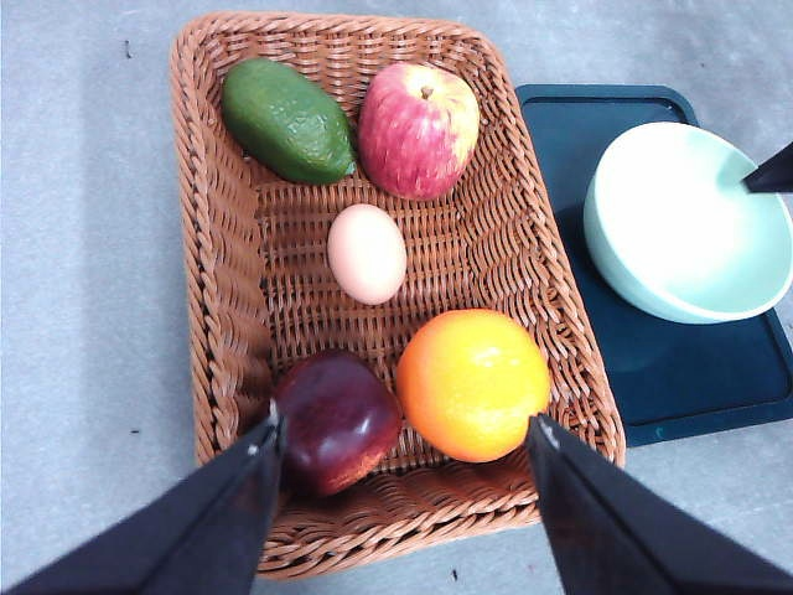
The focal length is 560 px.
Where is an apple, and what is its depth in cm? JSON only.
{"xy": [419, 110], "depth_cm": 30.5}
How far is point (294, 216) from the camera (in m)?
0.344
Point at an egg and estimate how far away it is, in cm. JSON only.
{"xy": [367, 257], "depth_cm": 30.1}
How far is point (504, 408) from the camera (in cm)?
26.5
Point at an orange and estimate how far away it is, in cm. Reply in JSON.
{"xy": [472, 371], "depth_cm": 26.8}
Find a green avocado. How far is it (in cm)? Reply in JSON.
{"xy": [285, 120], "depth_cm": 30.8}
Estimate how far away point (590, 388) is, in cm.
29.1
